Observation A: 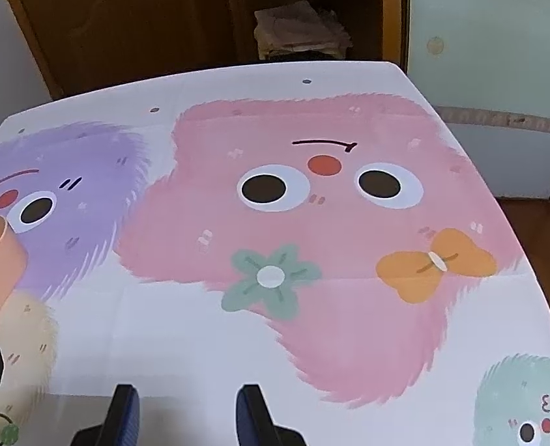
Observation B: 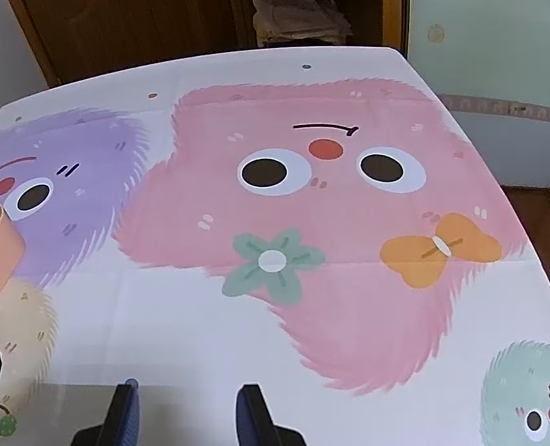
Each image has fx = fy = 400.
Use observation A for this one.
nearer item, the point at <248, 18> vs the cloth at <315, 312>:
The cloth at <315, 312>
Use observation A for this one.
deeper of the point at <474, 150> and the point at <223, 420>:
The point at <474, 150>
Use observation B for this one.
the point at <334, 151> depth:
389 mm
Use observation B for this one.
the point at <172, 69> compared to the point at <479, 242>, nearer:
The point at <479, 242>
